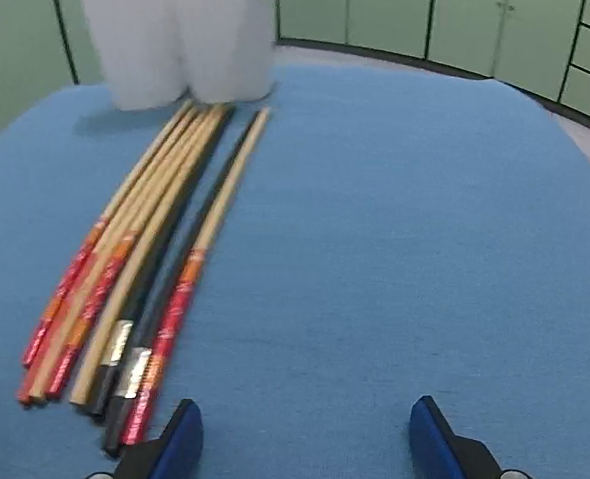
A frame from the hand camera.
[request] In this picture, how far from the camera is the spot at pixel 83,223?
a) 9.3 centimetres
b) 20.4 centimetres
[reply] b) 20.4 centimetres
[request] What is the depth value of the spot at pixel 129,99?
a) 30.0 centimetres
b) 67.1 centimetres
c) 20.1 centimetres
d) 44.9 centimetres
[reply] a) 30.0 centimetres
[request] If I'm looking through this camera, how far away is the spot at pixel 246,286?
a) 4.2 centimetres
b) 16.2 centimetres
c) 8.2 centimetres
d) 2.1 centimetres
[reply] b) 16.2 centimetres
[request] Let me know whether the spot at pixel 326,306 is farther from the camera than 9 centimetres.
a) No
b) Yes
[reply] b) Yes
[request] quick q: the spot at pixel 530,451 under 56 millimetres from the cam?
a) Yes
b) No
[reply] b) No
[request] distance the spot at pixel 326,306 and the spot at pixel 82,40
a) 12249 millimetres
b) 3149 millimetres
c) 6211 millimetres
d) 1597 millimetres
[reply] d) 1597 millimetres
